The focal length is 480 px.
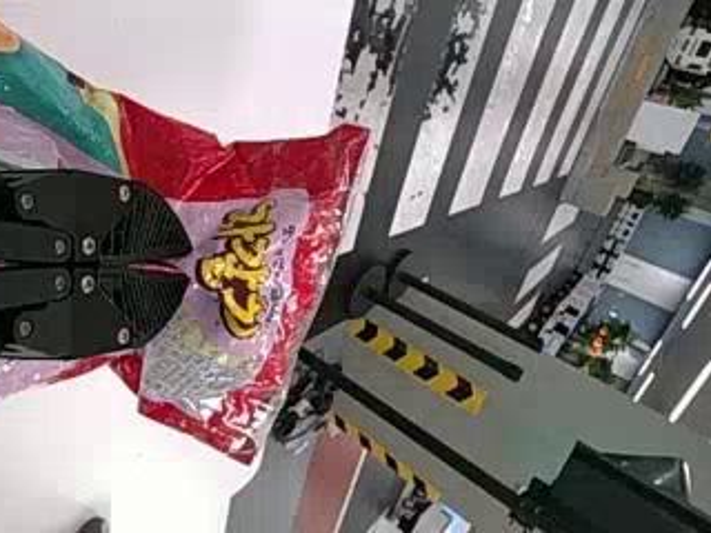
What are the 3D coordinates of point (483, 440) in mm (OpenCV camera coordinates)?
(601, 827, 2305)

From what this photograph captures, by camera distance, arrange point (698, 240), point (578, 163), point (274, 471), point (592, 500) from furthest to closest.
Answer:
point (698, 240)
point (578, 163)
point (274, 471)
point (592, 500)

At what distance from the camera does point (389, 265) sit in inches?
108.33

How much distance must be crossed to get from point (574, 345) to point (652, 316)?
4391 millimetres

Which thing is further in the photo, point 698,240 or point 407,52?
point 698,240

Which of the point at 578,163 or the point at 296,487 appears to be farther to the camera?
the point at 578,163

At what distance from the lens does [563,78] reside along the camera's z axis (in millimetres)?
3834

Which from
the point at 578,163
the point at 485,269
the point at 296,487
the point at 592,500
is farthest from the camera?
the point at 578,163

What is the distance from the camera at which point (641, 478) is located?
137.2cm

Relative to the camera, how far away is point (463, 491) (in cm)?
243.8

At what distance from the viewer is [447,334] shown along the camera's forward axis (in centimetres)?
232.0

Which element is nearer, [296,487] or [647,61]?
[296,487]

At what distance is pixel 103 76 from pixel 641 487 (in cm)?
160.2

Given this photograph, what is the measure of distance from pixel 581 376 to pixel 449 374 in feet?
2.87

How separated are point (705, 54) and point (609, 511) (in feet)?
26.29

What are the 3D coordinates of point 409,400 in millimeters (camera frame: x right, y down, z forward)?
(277, 695, 2505)

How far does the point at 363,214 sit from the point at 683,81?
331.95 inches

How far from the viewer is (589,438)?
2268mm

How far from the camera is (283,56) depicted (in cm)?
42.1

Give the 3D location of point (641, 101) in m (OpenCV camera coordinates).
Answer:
(3.873, -2.255, 6.671)

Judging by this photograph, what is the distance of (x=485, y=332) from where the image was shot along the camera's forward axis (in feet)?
9.75

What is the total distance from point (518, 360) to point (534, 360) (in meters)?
0.11

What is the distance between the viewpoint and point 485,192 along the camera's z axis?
3531mm
